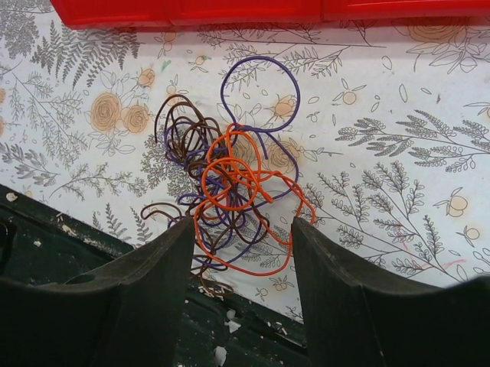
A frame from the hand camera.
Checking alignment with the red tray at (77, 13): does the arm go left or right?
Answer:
left
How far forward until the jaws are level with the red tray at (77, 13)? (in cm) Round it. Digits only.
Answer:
21
